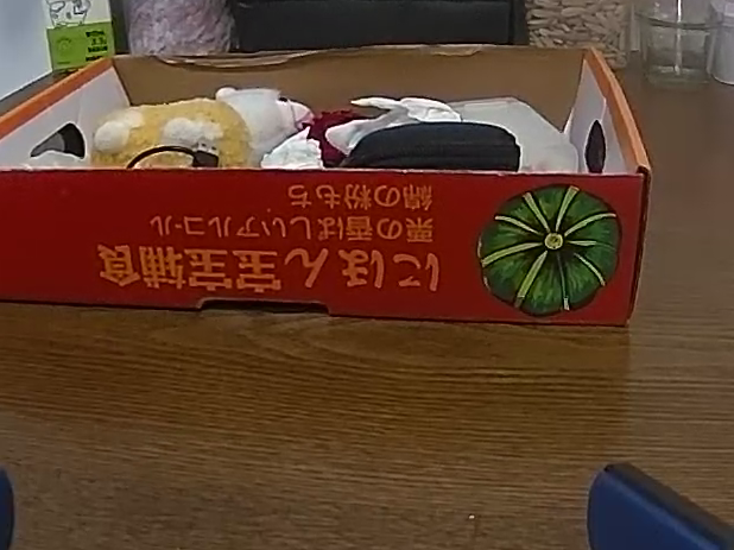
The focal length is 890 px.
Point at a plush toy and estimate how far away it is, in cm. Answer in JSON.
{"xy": [179, 128], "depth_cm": 49.0}
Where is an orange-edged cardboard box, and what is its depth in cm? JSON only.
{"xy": [345, 241], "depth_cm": 37.1}
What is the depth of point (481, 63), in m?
0.549
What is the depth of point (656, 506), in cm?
11.2
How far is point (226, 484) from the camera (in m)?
0.299
